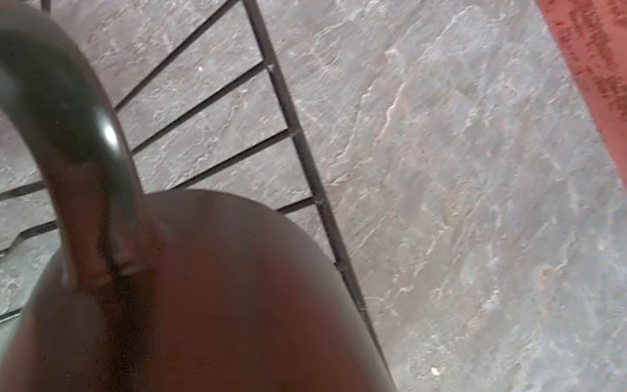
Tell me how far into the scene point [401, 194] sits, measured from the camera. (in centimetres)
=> approx. 38.1cm
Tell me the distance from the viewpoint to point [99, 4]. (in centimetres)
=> approx. 27.1cm
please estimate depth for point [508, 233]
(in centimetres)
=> approx. 43.7cm
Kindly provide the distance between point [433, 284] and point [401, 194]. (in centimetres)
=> approx. 6.2cm
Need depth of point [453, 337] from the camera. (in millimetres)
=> approx. 388mm
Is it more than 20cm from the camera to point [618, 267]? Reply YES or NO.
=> YES
